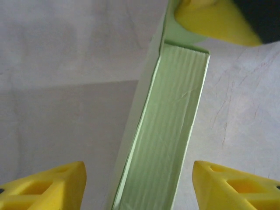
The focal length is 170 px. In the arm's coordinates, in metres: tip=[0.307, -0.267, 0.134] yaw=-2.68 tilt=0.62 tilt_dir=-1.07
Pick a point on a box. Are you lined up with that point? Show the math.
Box: pixel (170, 131)
Where the gripper would land, going straight down: (139, 166)
Error right in the image ≈ 0.021 m
Error up in the image ≈ 0.021 m
Image right, in the arm's axes = (cos(yaw), sin(yaw)) = (cos(-2.68), sin(-2.68)) = (-0.895, -0.445)
Image up, in the arm's axes = (-sin(yaw), cos(yaw)) = (0.445, -0.895)
Move = error right × image right + error up × image up = 0.021 × (-0.895, -0.445) + 0.021 × (0.445, -0.895) = (-0.009, -0.028) m
Target = tip + move = (0.307, -0.267) + (-0.009, -0.028) = (0.298, -0.295) m
Distance to move = √((-0.009)² + (-0.028)²) = 0.029 m
Lined up (within 0.02 m)? 0.029 ≥ 0.02, so no
